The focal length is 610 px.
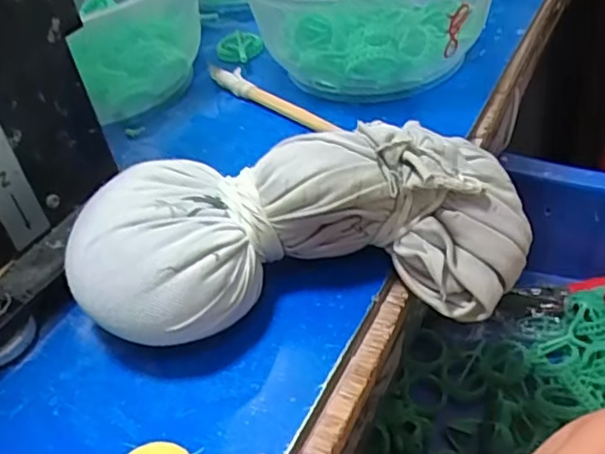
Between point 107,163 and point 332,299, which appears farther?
point 107,163

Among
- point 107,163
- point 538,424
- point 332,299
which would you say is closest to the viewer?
point 332,299

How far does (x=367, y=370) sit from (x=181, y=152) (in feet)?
0.453

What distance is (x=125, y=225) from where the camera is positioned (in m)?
0.174

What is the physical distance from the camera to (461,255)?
0.188 meters

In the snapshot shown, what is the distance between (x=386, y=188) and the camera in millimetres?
180

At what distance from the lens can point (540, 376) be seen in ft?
1.042

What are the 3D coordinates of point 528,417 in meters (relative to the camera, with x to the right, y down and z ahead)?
(0.113, 0.095, 0.305)

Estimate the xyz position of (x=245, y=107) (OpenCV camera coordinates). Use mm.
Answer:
(-27, -57, 292)

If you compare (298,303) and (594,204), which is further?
(594,204)

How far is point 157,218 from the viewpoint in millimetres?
176

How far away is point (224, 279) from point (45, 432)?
0.067 meters

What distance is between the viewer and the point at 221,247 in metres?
0.173

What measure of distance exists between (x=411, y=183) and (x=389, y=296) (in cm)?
4.1

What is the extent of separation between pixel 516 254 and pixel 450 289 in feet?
0.077

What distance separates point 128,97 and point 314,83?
8.7 centimetres

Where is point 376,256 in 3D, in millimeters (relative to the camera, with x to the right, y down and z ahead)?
(24, 10, 201)

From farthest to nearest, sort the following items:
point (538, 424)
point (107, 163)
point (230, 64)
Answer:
point (230, 64) → point (538, 424) → point (107, 163)

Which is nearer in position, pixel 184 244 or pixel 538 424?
pixel 184 244

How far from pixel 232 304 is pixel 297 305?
0.092ft

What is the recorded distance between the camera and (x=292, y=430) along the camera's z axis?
0.164 m

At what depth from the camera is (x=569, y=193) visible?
0.330 meters

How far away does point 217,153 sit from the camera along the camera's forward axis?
0.265m
